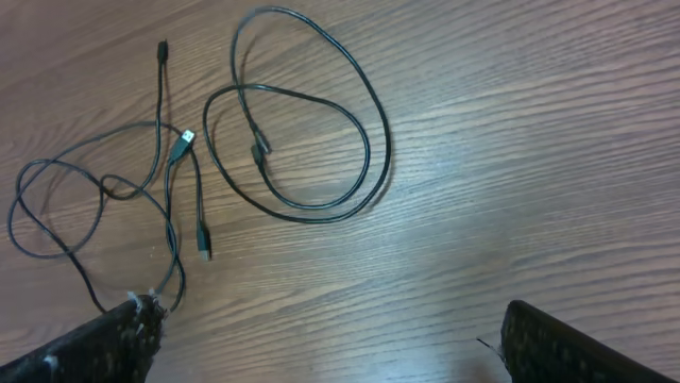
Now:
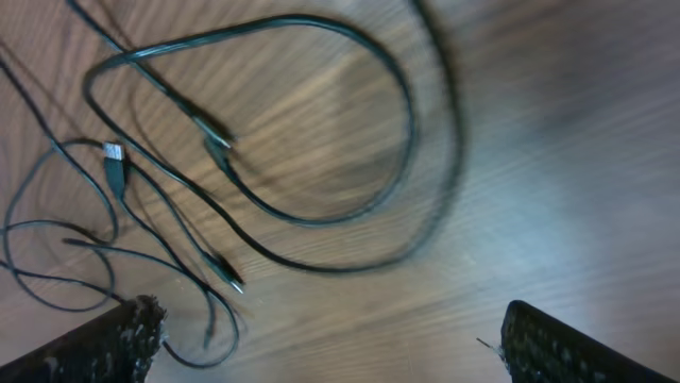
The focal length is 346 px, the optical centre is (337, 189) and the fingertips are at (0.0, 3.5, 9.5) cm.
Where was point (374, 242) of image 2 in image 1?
[321, 234]
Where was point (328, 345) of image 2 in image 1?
[246, 328]
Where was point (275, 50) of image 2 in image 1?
[315, 116]
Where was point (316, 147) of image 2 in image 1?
[313, 167]
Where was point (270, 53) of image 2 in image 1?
[312, 117]
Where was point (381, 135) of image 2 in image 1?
[348, 169]
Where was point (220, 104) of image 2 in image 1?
[272, 132]
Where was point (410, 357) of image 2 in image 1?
[306, 345]
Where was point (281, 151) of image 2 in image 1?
[292, 164]
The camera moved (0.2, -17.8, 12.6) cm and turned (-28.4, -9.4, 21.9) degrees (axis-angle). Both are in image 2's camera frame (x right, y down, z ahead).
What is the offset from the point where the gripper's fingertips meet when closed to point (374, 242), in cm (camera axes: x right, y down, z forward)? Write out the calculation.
Match in image 1: (321, 234)
Lens distortion: small
Without the rotation = (321, 234) rotated by (28.4, 9.4, -21.9) degrees = (363, 51)
Disparity in y = 51 - 242 = -191 px
Pixels from centre = 51 - 189 = -138 px
Depth = (focal length * move down - pixels from centre * move ahead) / disparity = (346 * (-17.8) - (-138) * 12.6) / (-191) = (-6158.8 - (-1738.8)) / (-191) = -4420 / (-191) = 23.1 cm
Right of the camera = (x - centre x) * depth / focal length = (374 - 337) * 23.1 / 346 = 2.5 cm
Down from the camera = (y - centre y) * depth / focal length = (242 - 189) * 23.1 / 346 = 3.5 cm
Offset = (right, down, depth) - fingertips = (2.5, 3.5, 23.1) - (0.0, 3.5, 9.5) = (2.5, 0.0, 13.6) cm
Between the fingers? no
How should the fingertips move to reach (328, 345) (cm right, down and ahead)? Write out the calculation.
Match in image 1: (246, 328)
Lens distortion: small
Without the rotation = (246, 328) rotated by (28.4, 9.4, -21.9) degrees = (330, 163)
Disparity in y = 163 - 345 = -182 px
Pixels from centre = 163 - 189 = -26 px
Depth = (focal length * move down - pixels from centre * move ahead) / disparity = (346 * (-17.8) - (-26) * 12.6) / (-182) = (-6158.8 - (-327.6)) / (-182) = -5831.2 / (-182) = 32.0 cm
Right of the camera = (x - centre x) * depth / focal length = (328 - 337) * 32.0 / 346 = -0.8 cm
Down from the camera = (y - centre y) * depth / focal length = (345 - 189) * 32.0 / 346 = 14.4 cm
Offset = (right, down, depth) - fingertips = (-0.8, 14.4, 32.0) - (0.0, 3.5, 9.5) = (-0.8, 10.9, 22.5) cm
Between the fingers? no
